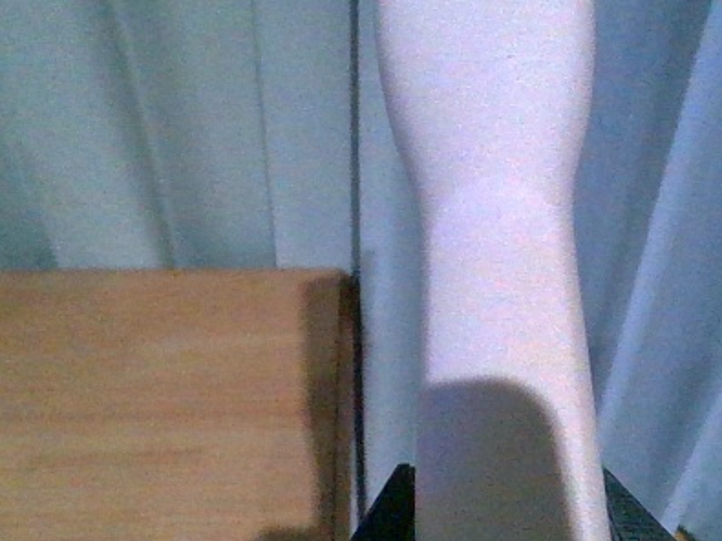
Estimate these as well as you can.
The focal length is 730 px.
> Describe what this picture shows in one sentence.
A long, pale object with a narrower middle stands upright close to the camera, with a brown wooden panel to the left and pale blue curtains behind.
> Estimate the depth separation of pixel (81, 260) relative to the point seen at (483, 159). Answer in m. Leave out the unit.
0.579
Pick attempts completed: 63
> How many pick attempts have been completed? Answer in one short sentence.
63 pick attempts have been completed.
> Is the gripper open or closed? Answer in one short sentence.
It looks at least partly open, with its dark tips apart on either side of the pale object.
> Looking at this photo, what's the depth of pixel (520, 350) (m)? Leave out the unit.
0.085
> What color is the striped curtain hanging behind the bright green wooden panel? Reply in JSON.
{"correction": "The wooden panel is brown, not bright green, and the curtain has folds rather than a striped pattern.", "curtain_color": "pale blue"}
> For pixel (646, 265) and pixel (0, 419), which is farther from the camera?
pixel (646, 265)
